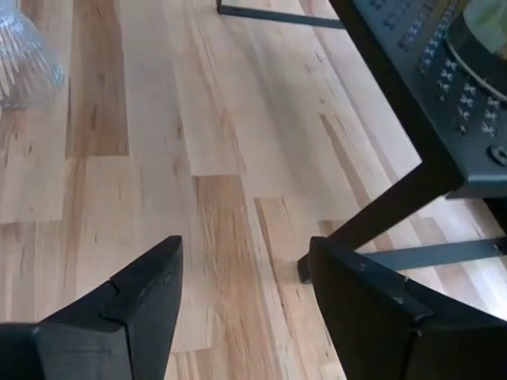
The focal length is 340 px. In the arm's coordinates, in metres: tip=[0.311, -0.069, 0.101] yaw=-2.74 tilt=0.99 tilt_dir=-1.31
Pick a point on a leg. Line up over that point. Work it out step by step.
Leg: pixel (372, 212)
Spot straight below the gripper: (195, 331)
Gap right in the image ≈ 0.069 m
Gap up in the image ≈ 0.037 m
Image right, in the arm's axes = (cos(yaw), sin(yaw)) = (cos(-2.74), sin(-2.74)) = (-0.920, -0.391)
Image up, in the arm's axes = (-sin(yaw), cos(yaw)) = (0.391, -0.920)
Move = gap right × image right + gap up × image up = 0.069 × (-0.920, -0.391) + 0.037 × (0.391, -0.920) = (-0.049, -0.061) m
New position = tip + move = (0.311, -0.069) + (-0.049, -0.061) = (0.262, -0.130) m
Distance to move = √((-0.049)² + (-0.061)²) = 0.078 m
Already lined up (within 0.02 m)? 0.078 ≥ 0.02, so no
